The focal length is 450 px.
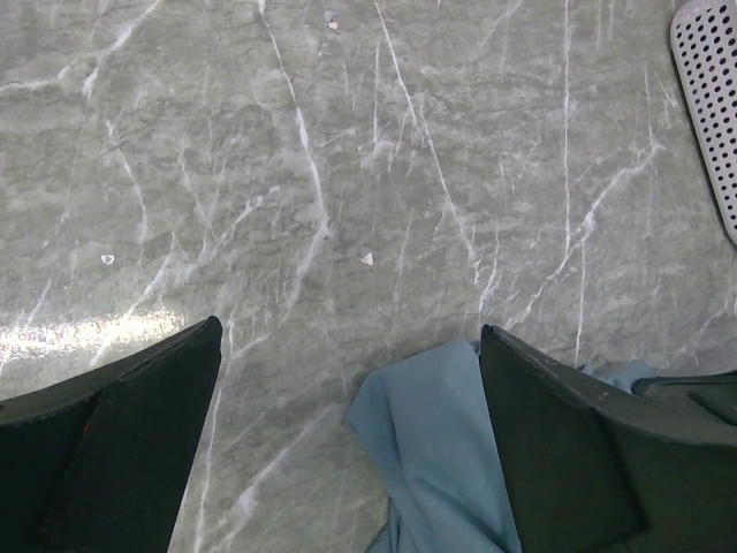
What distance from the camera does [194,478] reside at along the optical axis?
28.4cm

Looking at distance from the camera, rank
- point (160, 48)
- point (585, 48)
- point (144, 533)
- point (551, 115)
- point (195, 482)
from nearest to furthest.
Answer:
1. point (144, 533)
2. point (195, 482)
3. point (160, 48)
4. point (551, 115)
5. point (585, 48)

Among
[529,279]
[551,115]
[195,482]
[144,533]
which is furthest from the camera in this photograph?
[551,115]

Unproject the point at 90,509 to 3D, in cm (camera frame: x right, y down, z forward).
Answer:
(-5.0, 4.2, 8.1)

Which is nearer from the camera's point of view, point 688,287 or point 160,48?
point 160,48

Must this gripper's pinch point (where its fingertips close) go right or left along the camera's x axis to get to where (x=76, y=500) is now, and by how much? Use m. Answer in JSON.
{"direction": "left", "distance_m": 0.044}

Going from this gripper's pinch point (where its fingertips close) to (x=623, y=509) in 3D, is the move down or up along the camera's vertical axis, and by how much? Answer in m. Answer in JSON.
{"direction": "down", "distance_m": 0.016}

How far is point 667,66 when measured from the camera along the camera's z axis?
0.507m

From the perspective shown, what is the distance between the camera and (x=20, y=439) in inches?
2.54

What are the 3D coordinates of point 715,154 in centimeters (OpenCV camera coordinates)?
(37.6, -13.4, 48.0)

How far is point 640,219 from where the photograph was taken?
0.457 metres

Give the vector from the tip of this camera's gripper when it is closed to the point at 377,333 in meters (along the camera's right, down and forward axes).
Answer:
(0.014, 0.023, 0.191)

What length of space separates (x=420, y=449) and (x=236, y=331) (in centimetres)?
14.5

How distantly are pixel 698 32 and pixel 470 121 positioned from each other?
296 millimetres

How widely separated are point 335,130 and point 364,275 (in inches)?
4.58

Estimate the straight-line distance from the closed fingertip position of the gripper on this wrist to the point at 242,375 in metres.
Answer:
0.178

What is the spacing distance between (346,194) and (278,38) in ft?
0.434

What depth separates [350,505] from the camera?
315 millimetres

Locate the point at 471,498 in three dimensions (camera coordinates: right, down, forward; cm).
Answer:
(6.5, 13.5, 27.7)

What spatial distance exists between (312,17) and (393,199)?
0.161 metres

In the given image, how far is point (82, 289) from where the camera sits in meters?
0.278

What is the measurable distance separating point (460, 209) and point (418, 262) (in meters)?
0.063

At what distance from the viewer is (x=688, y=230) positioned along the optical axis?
480 mm

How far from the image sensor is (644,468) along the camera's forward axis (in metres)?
0.061

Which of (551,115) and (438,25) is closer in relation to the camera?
(438,25)

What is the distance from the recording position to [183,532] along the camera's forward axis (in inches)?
10.92

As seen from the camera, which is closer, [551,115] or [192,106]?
[192,106]
